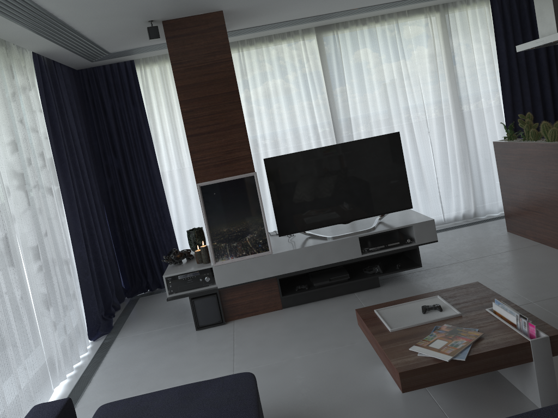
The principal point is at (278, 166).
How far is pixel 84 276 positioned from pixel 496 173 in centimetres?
469

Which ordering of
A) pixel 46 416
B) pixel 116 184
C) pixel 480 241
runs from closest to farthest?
1. pixel 46 416
2. pixel 480 241
3. pixel 116 184

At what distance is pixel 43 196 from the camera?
3851 mm

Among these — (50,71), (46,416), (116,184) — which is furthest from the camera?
(116,184)

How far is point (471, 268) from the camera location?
4206 mm

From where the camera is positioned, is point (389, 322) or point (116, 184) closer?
point (389, 322)

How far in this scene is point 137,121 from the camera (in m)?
5.32

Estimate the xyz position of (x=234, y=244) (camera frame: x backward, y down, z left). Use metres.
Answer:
(-4.01, 0.65, 0.37)

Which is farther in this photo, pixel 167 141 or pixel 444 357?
pixel 167 141

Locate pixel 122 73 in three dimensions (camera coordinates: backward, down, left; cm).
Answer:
(-524, -101, 170)

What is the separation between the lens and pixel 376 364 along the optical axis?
294cm

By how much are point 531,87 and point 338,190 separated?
3096mm

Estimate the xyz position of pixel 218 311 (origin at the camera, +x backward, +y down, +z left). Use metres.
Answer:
(-4.01, 1.21, 0.50)

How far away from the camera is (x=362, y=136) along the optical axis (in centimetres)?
563

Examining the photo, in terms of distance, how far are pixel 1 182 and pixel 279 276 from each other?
219 cm

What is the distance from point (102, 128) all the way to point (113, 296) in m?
1.79

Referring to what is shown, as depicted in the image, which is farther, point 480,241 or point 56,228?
point 480,241

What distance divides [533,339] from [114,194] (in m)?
4.38

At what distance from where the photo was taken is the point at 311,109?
5496 mm

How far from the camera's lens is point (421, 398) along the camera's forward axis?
2518 mm

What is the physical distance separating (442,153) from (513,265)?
6.19 ft

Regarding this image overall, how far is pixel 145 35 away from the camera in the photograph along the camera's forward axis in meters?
4.23

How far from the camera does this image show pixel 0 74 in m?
3.40
